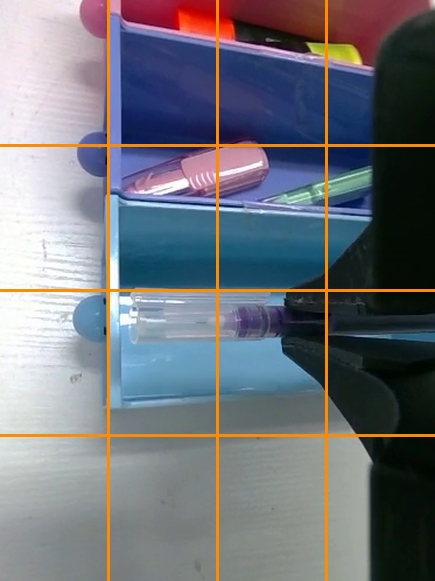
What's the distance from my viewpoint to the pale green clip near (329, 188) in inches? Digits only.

9.9

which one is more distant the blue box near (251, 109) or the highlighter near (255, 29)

highlighter

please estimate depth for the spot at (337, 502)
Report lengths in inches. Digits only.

9.3

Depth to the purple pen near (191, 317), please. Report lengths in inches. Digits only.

5.1

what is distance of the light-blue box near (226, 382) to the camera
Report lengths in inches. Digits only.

9.1

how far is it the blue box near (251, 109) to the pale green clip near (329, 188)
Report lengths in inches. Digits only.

2.3

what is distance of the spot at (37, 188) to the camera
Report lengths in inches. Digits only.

9.1

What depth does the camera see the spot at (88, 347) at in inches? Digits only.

8.7

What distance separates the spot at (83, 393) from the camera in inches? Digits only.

8.5

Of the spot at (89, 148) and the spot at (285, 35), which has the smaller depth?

spot at (89, 148)

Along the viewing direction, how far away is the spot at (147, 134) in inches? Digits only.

9.8

